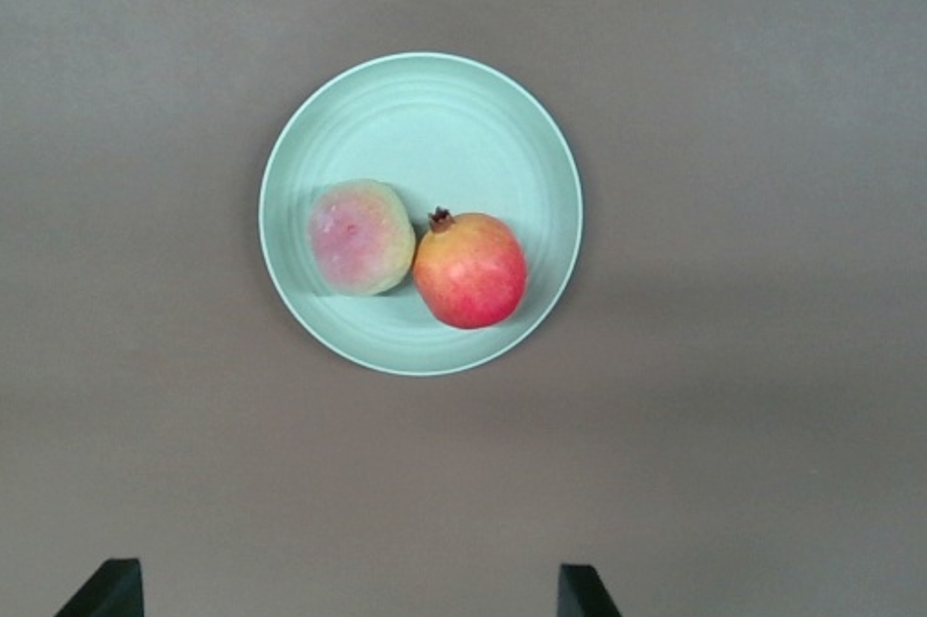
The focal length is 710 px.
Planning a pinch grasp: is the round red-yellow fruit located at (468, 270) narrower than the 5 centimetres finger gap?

No.

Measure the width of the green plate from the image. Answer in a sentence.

That'd be about 22 centimetres.

